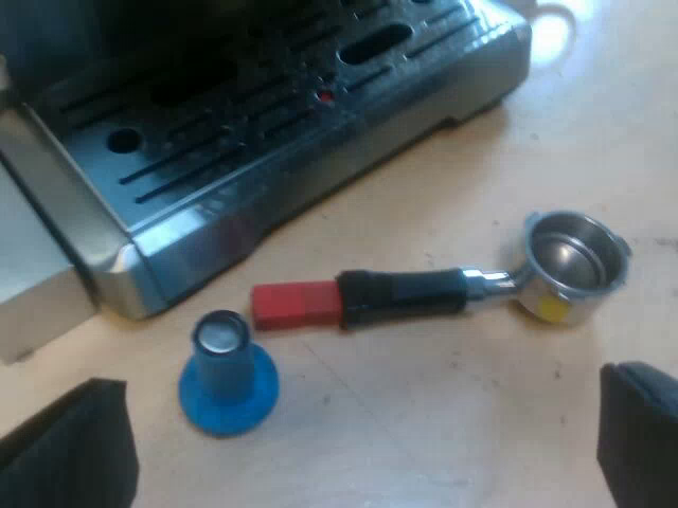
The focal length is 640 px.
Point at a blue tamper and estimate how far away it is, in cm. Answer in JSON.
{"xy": [229, 378], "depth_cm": 29.0}
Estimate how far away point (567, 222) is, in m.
0.37
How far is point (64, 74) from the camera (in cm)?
36.7
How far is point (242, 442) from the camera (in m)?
0.32
